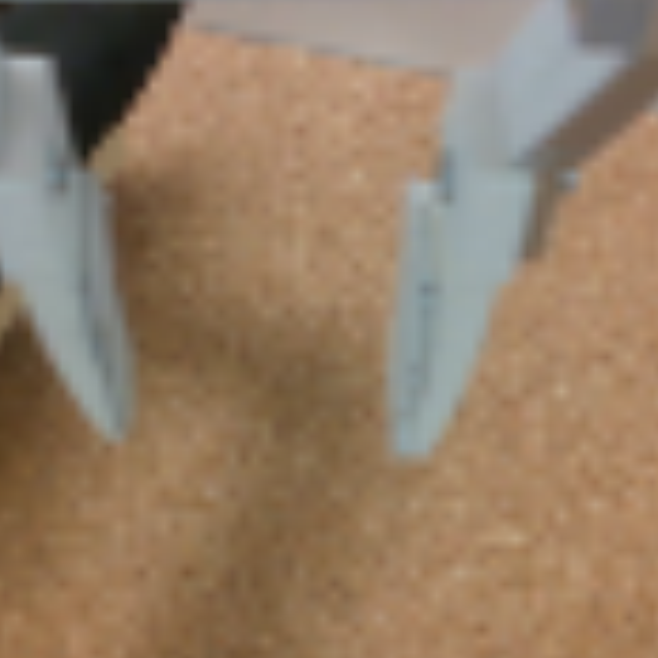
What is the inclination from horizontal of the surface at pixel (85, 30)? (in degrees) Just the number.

30

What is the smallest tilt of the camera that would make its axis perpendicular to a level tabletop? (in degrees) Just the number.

39

